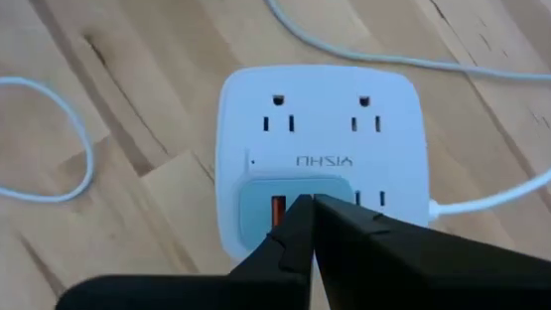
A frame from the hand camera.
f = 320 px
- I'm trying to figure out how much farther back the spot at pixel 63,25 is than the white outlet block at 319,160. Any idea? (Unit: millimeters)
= 40
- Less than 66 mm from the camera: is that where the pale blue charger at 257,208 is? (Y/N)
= N.
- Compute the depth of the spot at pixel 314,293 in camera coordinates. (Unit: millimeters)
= 191
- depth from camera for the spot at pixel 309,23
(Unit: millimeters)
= 214
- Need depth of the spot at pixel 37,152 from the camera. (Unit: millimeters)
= 186
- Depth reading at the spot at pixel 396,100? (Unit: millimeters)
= 166
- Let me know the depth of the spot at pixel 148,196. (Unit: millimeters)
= 189
